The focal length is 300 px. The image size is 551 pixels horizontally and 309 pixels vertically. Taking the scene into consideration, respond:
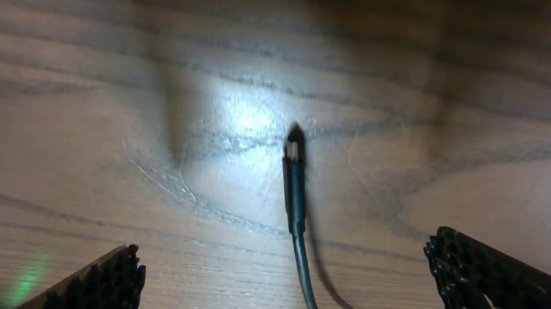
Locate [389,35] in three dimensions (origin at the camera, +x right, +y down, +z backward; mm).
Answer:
(35, -36, -89)

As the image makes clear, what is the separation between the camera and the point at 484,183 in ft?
0.399

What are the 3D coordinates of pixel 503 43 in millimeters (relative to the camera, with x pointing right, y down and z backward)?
(69, -34, -90)

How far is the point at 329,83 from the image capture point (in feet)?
0.322

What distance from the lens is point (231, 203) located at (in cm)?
13.0

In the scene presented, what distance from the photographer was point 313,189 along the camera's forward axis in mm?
125

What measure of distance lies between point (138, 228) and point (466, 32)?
0.153 meters

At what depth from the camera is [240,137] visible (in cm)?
11.0

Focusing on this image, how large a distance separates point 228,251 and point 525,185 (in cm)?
13.6

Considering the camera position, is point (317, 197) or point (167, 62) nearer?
point (167, 62)

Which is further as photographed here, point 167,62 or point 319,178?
point 319,178

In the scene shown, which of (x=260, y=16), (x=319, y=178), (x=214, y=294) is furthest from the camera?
(x=214, y=294)

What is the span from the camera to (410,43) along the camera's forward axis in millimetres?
90

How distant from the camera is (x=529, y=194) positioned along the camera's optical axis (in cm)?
12.4

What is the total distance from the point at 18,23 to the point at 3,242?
12.2 cm

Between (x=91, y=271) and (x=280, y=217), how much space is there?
0.256 ft

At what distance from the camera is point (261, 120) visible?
0.106 metres

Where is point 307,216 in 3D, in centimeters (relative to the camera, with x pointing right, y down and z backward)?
(1.4, 2.8, -13.4)

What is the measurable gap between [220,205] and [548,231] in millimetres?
153

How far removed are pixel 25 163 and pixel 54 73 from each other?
48 millimetres

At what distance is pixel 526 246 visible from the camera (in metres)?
0.144

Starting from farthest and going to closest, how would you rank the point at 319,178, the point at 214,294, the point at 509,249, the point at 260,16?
the point at 214,294 → the point at 509,249 → the point at 319,178 → the point at 260,16

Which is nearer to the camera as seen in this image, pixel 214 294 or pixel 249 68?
pixel 249 68
